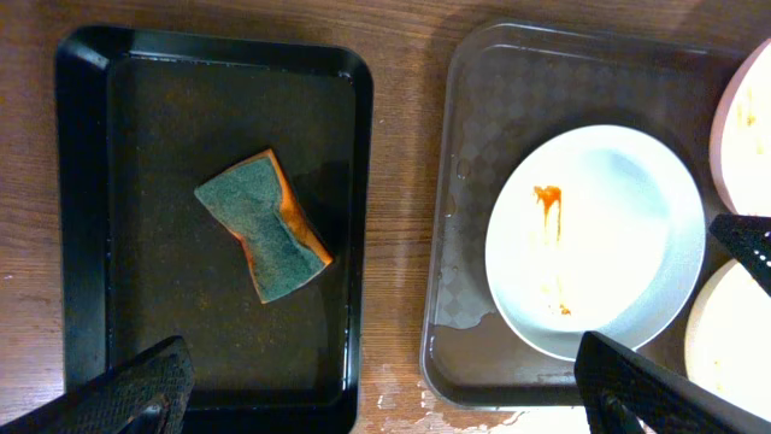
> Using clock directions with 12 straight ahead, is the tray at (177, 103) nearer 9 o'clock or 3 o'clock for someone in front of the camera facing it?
3 o'clock.
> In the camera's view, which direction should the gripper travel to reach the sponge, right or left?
Left.
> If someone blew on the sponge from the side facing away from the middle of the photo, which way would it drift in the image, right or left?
Right.
